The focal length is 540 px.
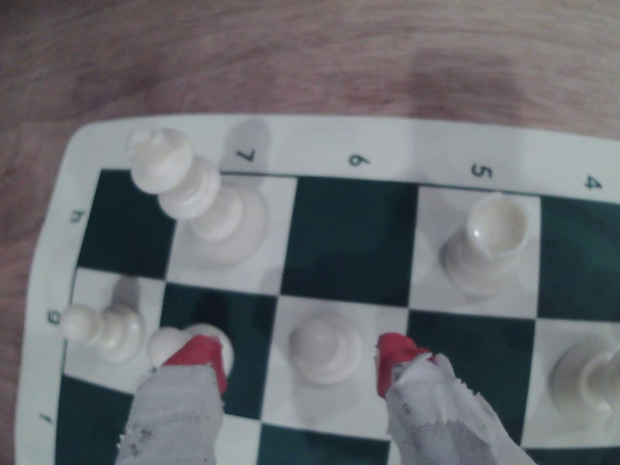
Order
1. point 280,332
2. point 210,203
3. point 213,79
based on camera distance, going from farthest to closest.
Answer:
1. point 213,79
2. point 280,332
3. point 210,203

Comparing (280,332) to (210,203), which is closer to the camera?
(210,203)

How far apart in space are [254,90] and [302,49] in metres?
0.023

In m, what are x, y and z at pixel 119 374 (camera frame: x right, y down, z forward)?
(-0.062, 0.046, 0.157)

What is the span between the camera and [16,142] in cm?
19.9

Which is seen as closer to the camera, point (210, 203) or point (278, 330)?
point (210, 203)

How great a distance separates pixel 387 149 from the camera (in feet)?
0.532

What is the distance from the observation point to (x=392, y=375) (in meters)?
0.097

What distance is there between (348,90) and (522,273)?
0.081m

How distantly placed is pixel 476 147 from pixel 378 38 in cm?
5.4

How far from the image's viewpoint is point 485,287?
137mm

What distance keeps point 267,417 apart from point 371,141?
90 millimetres

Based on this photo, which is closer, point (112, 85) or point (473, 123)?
point (473, 123)

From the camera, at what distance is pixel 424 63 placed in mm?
170

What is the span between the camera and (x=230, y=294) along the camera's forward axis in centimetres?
15.8

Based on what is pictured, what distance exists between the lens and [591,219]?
0.469 ft

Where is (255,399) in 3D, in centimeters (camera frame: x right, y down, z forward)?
(-1.6, 4.8, 14.7)

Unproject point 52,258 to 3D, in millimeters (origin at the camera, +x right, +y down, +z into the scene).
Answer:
(-95, 9, 175)

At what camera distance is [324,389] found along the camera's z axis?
14.4 centimetres

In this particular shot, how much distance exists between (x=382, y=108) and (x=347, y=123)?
0.013 meters

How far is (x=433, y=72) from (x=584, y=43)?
6.3cm

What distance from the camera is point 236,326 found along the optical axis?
0.508ft

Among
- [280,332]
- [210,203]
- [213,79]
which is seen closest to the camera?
[210,203]
